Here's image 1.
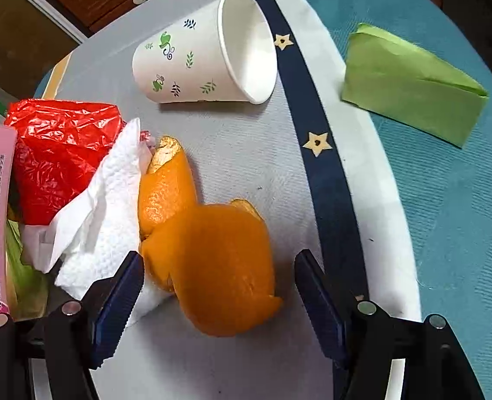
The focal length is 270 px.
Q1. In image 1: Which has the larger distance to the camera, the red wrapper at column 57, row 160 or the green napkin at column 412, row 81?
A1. the red wrapper

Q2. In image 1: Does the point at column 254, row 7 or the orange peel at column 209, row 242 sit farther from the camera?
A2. the point at column 254, row 7

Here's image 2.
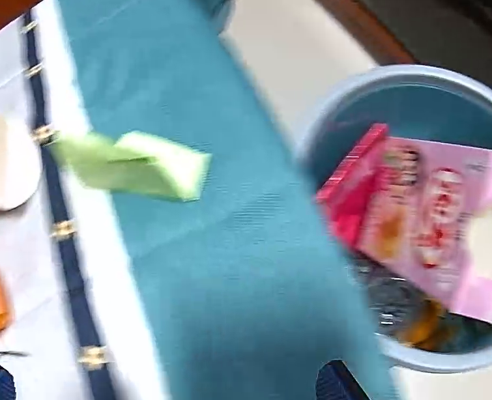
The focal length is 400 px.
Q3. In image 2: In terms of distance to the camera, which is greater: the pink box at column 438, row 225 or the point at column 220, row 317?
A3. the pink box at column 438, row 225

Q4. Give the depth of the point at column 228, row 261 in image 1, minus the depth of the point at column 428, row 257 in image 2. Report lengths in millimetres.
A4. -187 millimeters

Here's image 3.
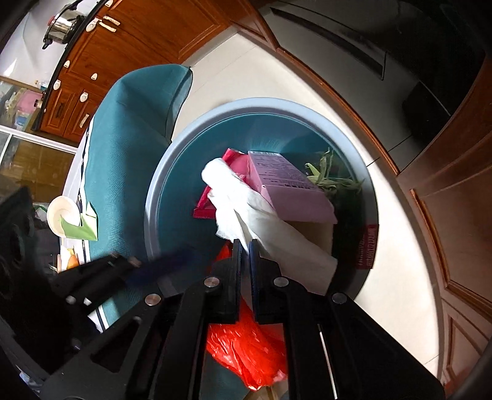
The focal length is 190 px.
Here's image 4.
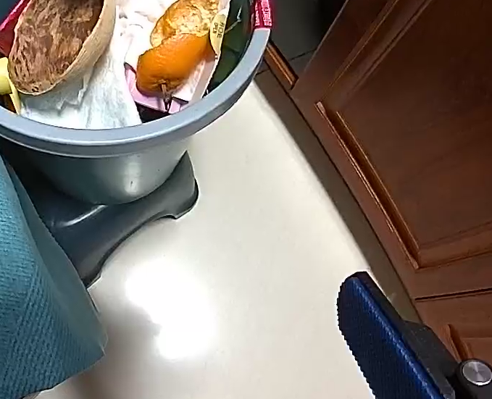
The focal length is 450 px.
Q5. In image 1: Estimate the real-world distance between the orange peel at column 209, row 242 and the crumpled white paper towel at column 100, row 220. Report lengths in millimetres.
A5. about 63 millimeters

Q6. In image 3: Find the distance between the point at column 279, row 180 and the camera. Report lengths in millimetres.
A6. about 138 millimeters

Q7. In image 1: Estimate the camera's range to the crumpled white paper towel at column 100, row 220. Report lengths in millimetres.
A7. about 124 millimeters

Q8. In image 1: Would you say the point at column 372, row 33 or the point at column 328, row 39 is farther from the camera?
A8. the point at column 328, row 39

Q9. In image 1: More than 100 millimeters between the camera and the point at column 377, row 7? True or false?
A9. true

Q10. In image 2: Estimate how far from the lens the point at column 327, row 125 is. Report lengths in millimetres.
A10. about 318 millimeters

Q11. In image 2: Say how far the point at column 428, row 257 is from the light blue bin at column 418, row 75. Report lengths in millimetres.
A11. about 148 millimeters

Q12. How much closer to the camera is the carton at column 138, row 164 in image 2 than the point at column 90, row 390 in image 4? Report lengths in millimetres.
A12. 372 millimeters

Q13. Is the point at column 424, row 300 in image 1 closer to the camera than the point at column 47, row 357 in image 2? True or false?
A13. true

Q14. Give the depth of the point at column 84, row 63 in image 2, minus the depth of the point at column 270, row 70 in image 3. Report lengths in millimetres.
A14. -366 millimeters

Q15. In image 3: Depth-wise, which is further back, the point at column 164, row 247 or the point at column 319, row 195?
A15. the point at column 164, row 247

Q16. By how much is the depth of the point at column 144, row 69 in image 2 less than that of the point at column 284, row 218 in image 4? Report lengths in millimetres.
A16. 420 millimeters

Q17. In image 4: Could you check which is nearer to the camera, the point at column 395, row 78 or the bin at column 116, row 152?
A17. the bin at column 116, row 152

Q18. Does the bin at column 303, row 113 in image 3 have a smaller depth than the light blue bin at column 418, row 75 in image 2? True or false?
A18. true

